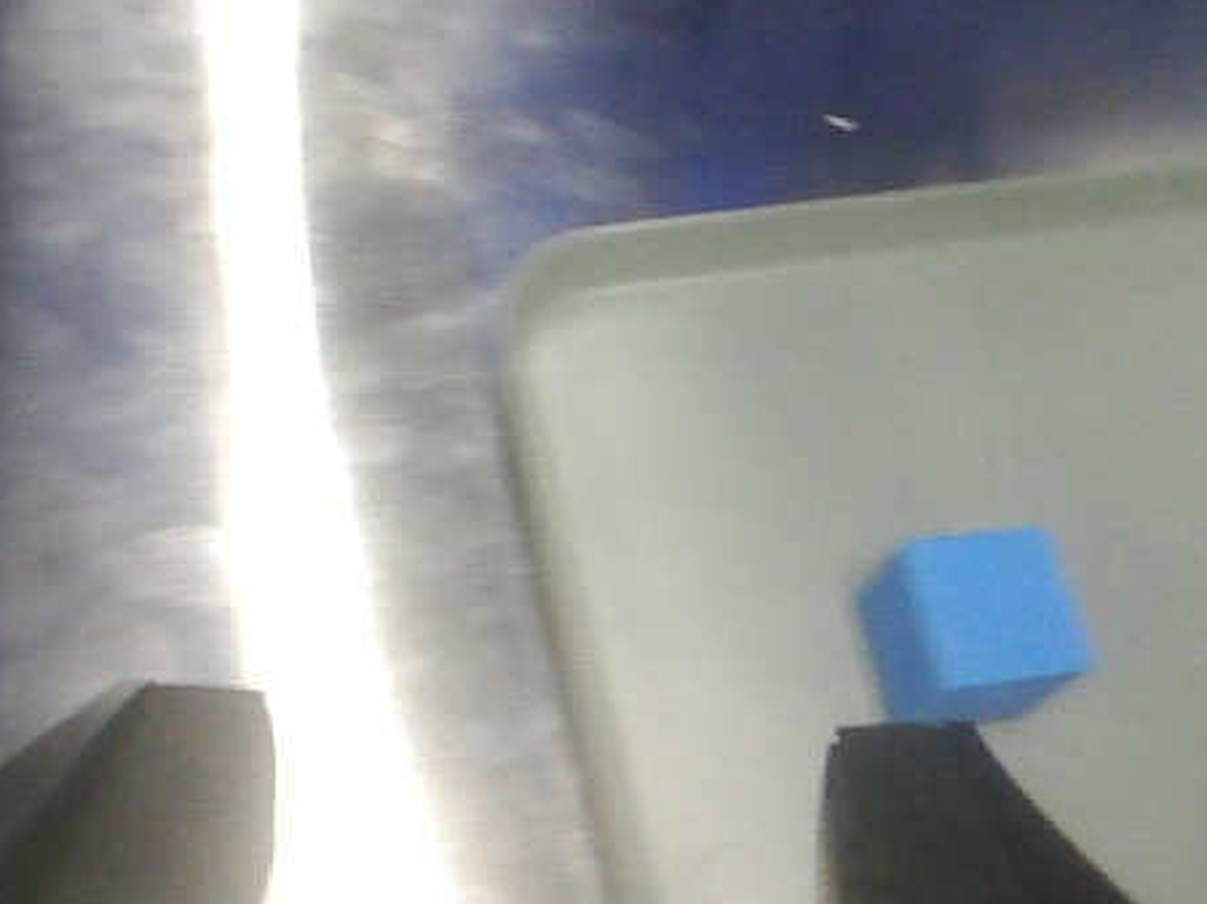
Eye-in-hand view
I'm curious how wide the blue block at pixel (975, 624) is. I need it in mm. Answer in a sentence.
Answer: To grasp the blue block at pixel (975, 624), the gripper must open about 46 millimetres.
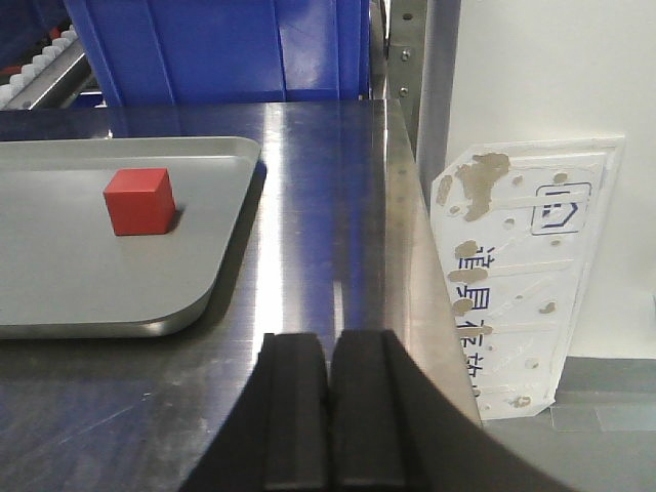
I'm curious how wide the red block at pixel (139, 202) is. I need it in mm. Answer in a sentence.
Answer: To grasp the red block at pixel (139, 202), the gripper must open about 47 millimetres.
